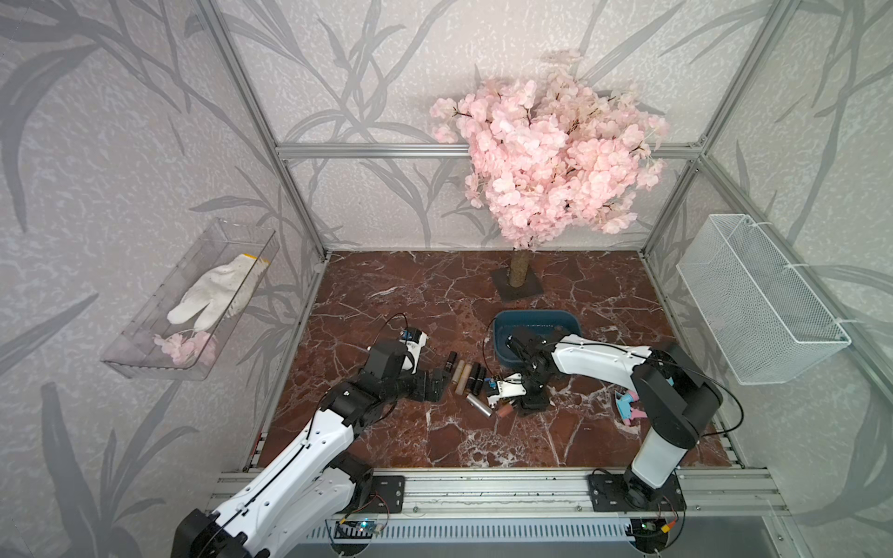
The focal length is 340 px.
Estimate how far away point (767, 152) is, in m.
0.78
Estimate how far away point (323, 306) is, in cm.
108.2
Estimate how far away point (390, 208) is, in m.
1.15
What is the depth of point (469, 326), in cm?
103.3
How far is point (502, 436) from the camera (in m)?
0.83
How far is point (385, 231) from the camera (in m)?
1.22
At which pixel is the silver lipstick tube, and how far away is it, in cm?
(480, 406), 86.4 cm
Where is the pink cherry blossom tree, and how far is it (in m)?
(555, 151), 0.618 m
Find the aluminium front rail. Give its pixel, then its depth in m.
(731, 495), 0.774 m
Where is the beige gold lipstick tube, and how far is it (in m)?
(457, 373), 0.923 m
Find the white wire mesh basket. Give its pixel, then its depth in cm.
(776, 332), 61.6 cm
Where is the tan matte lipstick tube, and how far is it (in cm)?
(462, 383), 90.6 cm
